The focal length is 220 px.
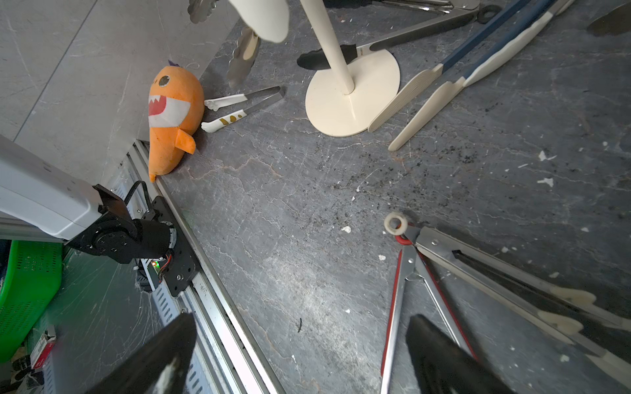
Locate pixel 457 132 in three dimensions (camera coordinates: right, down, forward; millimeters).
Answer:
(176, -69, 253)

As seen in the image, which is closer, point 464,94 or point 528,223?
point 528,223

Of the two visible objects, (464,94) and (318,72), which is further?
(318,72)

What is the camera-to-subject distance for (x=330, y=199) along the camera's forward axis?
303 mm

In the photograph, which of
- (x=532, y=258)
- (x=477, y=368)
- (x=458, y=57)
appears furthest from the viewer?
(x=458, y=57)

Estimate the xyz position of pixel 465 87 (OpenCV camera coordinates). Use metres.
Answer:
(0.190, -0.120, 0.260)

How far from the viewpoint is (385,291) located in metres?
0.249

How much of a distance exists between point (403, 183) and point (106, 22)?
0.618 meters

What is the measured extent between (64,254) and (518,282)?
932mm

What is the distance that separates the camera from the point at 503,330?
0.201 m

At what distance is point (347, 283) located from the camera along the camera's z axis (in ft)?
0.885

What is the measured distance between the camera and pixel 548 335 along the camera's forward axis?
0.619 feet

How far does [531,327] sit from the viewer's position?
194 millimetres

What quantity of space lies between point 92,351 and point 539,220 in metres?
0.751

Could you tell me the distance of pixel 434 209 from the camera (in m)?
0.246

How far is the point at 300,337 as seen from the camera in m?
0.280

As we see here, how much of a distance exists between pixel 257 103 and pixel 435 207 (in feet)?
1.095
